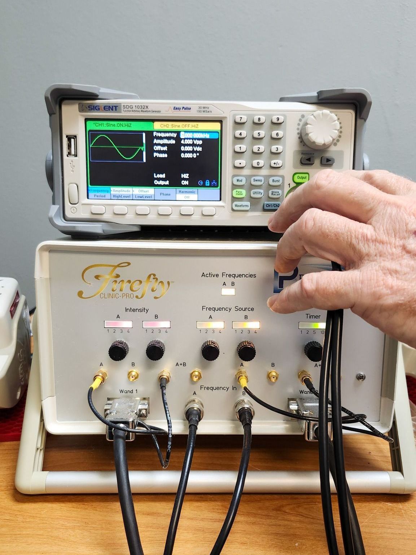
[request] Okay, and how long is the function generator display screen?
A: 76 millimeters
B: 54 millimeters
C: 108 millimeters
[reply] C
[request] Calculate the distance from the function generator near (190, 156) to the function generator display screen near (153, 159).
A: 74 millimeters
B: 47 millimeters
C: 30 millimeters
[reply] C
